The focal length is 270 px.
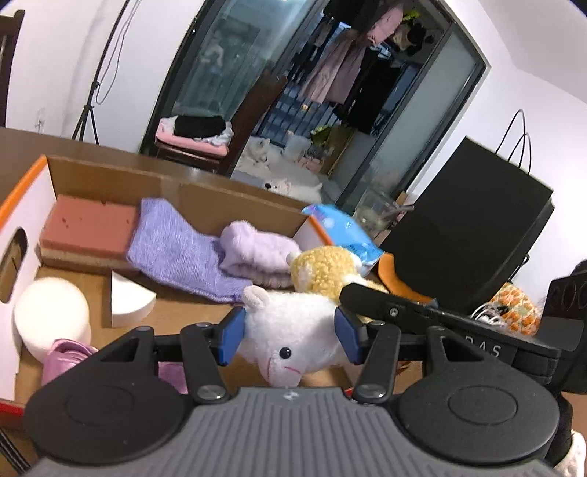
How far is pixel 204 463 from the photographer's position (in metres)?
0.036

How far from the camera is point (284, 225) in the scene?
0.346 metres

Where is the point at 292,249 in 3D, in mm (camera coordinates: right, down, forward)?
(0, 6, 320)

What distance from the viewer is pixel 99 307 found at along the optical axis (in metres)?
0.178

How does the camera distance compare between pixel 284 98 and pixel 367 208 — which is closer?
pixel 367 208

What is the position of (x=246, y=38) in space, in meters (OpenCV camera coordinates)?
(-0.291, -1.316, 1.369)

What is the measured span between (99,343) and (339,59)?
3.139m

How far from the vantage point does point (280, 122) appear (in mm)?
3293

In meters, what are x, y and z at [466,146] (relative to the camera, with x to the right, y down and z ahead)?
(0.365, -0.206, 0.466)

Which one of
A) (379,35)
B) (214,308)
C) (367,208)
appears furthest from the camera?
(379,35)

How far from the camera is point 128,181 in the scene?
0.231 metres

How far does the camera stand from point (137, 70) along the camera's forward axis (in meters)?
1.136

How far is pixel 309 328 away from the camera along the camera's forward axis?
140 millimetres

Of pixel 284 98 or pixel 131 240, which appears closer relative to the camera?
pixel 131 240

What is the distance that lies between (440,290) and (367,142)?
291.1cm

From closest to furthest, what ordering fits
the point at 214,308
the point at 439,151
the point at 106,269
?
the point at 106,269 < the point at 214,308 < the point at 439,151

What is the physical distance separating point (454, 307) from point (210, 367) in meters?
0.466

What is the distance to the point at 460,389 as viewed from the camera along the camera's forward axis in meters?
0.052

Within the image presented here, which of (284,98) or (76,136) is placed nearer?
(76,136)

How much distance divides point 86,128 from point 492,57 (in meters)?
3.388

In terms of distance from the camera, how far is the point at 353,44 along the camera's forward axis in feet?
7.805

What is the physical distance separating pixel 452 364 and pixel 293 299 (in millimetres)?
98

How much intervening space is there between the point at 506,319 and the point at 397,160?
2.203m
